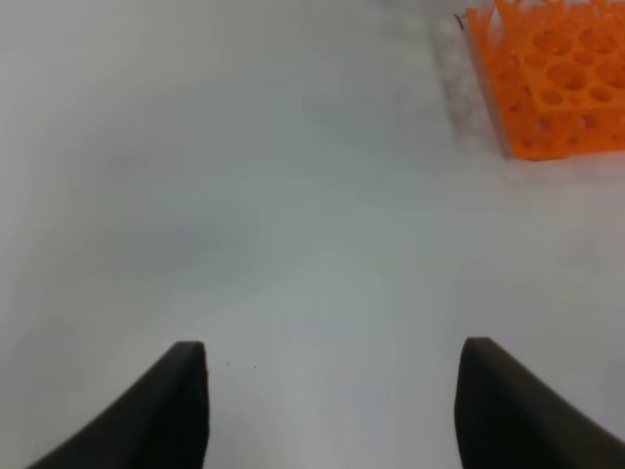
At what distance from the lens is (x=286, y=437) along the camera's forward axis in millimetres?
344

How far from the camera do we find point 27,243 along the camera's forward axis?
1.319 feet

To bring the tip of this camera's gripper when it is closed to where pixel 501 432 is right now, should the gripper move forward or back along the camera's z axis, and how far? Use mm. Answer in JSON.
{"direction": "back", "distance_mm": 25}

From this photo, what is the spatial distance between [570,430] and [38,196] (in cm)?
41.3

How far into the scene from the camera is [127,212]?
1.372ft

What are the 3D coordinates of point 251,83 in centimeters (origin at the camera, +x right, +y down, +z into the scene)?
(-5.5, -12.7, 48.8)

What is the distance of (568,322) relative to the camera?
391 millimetres

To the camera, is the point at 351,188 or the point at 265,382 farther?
the point at 351,188

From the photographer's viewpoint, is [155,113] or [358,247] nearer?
[358,247]

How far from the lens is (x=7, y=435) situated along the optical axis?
33.7 centimetres

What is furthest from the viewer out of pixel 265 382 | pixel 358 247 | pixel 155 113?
pixel 155 113

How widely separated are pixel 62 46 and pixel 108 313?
254 millimetres

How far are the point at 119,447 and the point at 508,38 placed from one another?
455 millimetres

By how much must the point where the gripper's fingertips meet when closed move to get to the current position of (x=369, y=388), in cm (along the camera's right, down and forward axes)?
(2.8, 6.1, 23.8)

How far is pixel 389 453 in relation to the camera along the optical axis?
0.343 meters

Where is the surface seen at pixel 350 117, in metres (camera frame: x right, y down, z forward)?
(0.026, -0.097, 0.474)

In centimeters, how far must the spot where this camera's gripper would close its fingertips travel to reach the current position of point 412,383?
25.4

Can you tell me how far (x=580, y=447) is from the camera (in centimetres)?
8.1

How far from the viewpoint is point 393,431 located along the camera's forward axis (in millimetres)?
349

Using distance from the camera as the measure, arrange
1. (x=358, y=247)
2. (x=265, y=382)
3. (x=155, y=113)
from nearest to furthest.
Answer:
(x=265, y=382)
(x=358, y=247)
(x=155, y=113)

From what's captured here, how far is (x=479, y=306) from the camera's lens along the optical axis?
0.394 m

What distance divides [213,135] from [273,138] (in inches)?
1.84

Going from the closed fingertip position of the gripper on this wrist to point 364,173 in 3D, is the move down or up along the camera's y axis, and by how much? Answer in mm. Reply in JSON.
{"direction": "up", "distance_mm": 79}

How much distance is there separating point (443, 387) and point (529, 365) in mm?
58

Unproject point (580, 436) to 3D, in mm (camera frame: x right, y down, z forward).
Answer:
(37, 28, 85)

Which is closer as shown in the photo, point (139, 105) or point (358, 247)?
point (358, 247)

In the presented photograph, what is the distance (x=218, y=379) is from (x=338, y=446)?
0.267 ft
